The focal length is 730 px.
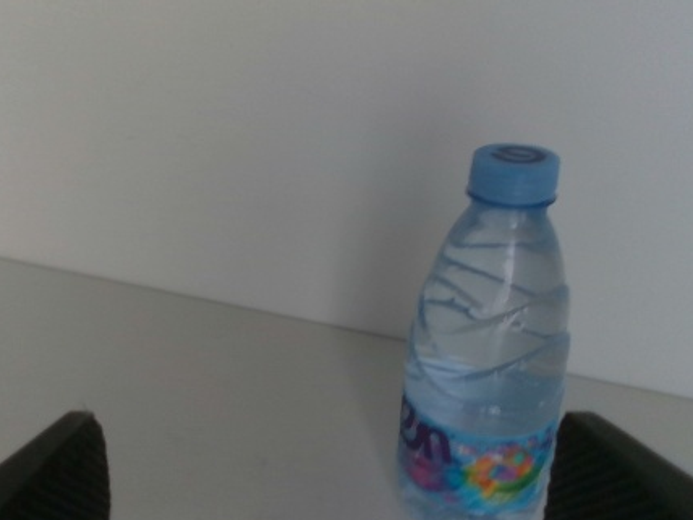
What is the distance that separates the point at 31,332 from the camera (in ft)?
1.513

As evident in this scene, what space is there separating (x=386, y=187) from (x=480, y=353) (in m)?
0.161

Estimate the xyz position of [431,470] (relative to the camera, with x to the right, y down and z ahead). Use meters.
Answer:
(0.036, 0.089, 0.313)

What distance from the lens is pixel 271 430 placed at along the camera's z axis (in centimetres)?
38.4

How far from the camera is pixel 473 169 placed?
0.937ft

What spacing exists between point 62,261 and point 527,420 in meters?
0.369

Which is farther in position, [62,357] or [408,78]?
[62,357]

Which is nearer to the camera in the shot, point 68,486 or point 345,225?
point 68,486

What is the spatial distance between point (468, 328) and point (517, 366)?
0.080 ft

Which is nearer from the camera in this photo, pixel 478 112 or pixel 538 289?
pixel 538 289

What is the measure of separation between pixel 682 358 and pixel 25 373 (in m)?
0.374

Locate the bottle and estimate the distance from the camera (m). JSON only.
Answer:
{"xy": [494, 347], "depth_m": 0.290}

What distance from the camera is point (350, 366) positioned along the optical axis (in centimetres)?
44.5

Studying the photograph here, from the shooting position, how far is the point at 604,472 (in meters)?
0.102

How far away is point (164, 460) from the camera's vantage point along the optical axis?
0.357 meters

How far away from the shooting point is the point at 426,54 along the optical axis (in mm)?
392

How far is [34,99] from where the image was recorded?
48.0 centimetres

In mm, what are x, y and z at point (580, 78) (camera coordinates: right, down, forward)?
(115, -90, 376)
